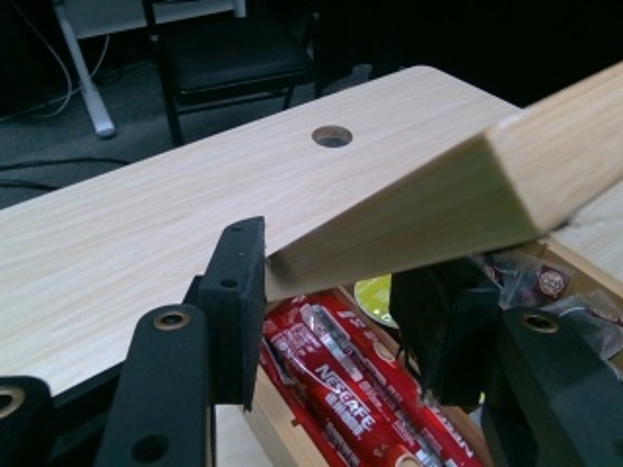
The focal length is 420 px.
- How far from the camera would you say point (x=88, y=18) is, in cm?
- 164.2 cm
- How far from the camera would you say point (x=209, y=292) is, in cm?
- 7.4 cm
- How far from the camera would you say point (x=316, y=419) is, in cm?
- 21.7 cm
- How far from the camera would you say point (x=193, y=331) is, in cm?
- 6.6 cm
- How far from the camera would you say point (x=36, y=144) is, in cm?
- 157.9 cm
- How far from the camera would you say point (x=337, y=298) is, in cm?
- 26.3 cm
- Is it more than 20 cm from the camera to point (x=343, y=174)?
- yes
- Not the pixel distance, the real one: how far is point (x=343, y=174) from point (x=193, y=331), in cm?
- 41.2 cm
